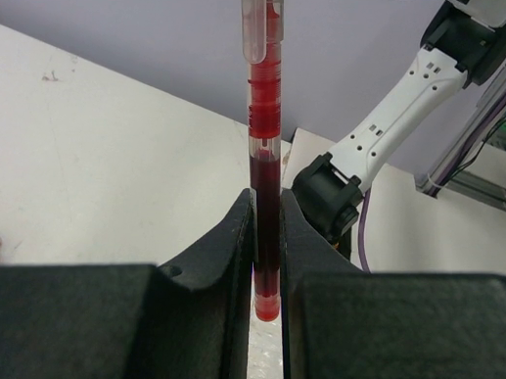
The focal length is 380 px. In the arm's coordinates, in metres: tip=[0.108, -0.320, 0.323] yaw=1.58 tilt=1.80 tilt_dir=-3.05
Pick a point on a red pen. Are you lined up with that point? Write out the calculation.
Red pen: at (264, 160)
Going straight down, the gripper lands: below the picture
Gap right in the picture ≈ -0.011 m
Gap up in the picture ≈ -0.015 m (as if seen from straight overhead; perspective puts the point's pixel above the landing spot)
Picture right, in the arm's axes = (cos(yaw), sin(yaw)) = (cos(1.58), sin(1.58)) = (-0.009, 1.000)
Picture up, in the arm's axes = (-sin(yaw), cos(yaw)) = (-1.000, -0.009)
Move = gap right × picture right + gap up × picture up = -0.011 × (-0.009, 1.000) + (-0.015) × (-1.000, -0.009) = (0.015, -0.011) m
Target = tip + move = (0.108, -0.320) + (0.015, -0.011) = (0.123, -0.331) m
Distance to move = √(0.015² + (-0.011)²) = 0.019 m
Lined up (within 0.02 m)? 0.019 < 0.02, so yes
